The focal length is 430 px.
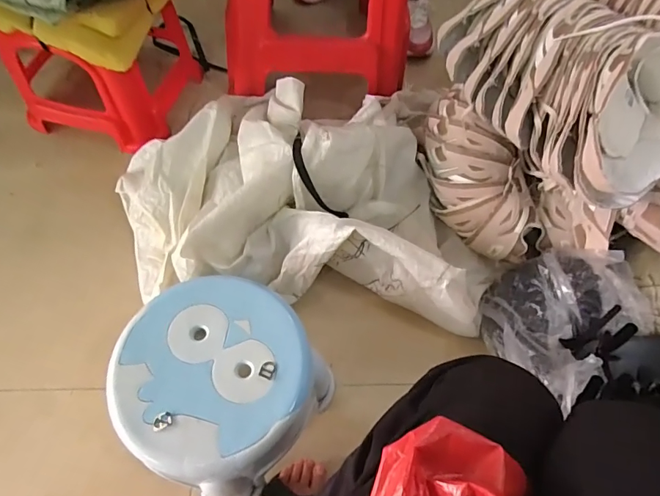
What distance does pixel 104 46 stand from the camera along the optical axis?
2.347ft

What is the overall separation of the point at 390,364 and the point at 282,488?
285 mm

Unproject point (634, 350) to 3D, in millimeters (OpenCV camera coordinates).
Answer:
(473, 159, 674)

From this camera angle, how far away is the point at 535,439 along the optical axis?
1.100 feet

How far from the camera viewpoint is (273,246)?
73.3 cm

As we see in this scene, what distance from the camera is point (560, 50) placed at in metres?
0.632

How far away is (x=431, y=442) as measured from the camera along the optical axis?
0.997ft

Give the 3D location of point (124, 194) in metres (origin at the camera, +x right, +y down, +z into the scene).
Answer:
(-0.373, -0.098, 0.787)

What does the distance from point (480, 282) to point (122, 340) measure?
58.6 cm

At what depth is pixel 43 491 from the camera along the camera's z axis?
0.618m

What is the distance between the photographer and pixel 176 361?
1.691 ft

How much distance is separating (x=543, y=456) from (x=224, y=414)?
0.323 metres

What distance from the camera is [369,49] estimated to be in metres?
0.876

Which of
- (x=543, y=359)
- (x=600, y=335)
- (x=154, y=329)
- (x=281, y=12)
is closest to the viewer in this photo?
(x=154, y=329)

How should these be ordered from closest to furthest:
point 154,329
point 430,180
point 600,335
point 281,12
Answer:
point 154,329 → point 600,335 → point 430,180 → point 281,12

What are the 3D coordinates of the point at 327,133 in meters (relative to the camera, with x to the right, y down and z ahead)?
(-0.004, -0.182, 0.688)

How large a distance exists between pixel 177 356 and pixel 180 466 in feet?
0.388

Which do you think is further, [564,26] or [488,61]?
[488,61]

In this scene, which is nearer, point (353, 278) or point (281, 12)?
point (353, 278)

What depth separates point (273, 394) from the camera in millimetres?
504

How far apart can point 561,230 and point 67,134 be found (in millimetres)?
991

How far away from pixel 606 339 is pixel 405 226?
0.372m

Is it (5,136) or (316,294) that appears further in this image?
(5,136)
